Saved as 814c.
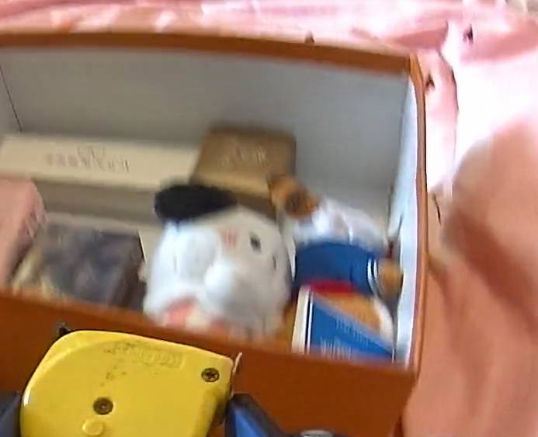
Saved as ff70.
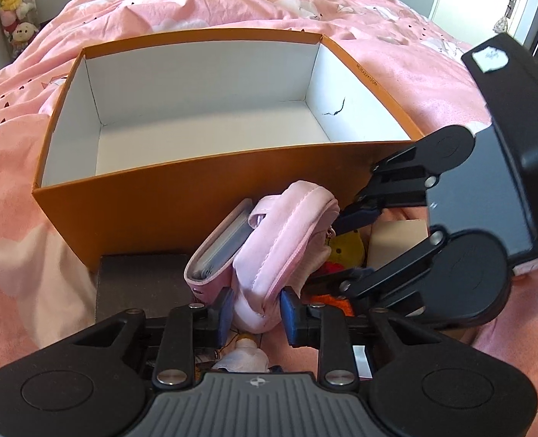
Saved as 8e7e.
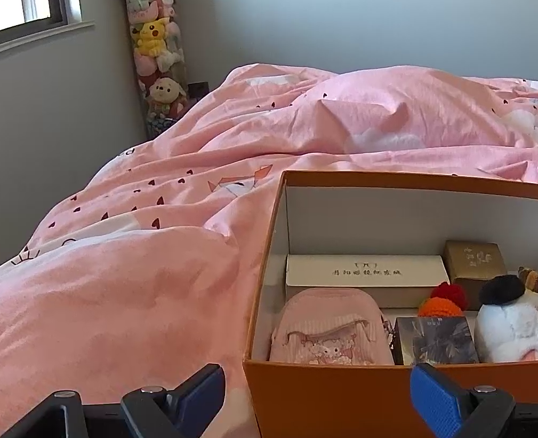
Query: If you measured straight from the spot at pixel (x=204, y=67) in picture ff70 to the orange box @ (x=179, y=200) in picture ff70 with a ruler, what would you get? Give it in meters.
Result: approx. 0.207 m
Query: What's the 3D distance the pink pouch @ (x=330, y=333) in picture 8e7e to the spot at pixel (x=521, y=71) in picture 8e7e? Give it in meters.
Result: approx. 1.709 m
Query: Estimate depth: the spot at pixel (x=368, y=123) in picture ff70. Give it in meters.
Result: approx. 0.280 m
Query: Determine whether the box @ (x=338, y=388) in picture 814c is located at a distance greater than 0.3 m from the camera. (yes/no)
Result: no
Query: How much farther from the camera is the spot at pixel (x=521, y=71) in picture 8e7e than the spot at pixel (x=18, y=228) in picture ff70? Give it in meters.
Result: 1.243 m
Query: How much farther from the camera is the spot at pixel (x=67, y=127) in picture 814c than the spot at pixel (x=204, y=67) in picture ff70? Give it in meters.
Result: 0.118 m
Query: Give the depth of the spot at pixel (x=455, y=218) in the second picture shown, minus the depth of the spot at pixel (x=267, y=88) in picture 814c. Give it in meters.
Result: -0.256 m
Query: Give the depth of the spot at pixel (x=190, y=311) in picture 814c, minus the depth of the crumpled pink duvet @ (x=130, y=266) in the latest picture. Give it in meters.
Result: -0.042 m
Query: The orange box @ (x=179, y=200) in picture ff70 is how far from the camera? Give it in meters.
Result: approx. 0.165 m
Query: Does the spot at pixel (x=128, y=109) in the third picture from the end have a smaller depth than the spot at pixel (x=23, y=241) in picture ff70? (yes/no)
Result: no
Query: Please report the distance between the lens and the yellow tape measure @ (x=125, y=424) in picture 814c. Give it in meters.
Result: approx. 0.106 m
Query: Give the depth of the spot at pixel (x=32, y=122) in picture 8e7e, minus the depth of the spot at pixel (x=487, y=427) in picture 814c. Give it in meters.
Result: 0.998 m
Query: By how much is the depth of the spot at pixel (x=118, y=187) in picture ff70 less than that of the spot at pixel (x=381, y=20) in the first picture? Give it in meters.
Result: 0.387 m
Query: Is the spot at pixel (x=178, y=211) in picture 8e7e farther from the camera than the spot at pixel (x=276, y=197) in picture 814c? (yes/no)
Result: yes
